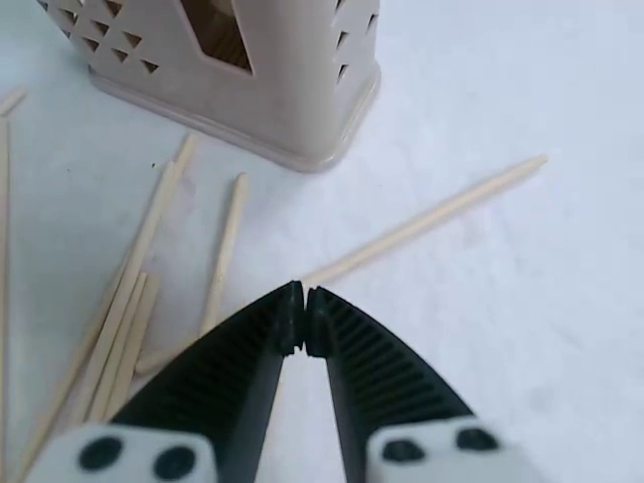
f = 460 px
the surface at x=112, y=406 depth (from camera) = 182 millimetres
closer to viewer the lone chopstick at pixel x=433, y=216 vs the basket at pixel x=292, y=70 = the basket
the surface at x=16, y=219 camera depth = 216 millimetres
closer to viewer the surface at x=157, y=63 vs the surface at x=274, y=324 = the surface at x=274, y=324
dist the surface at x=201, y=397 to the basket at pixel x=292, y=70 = 110 millimetres
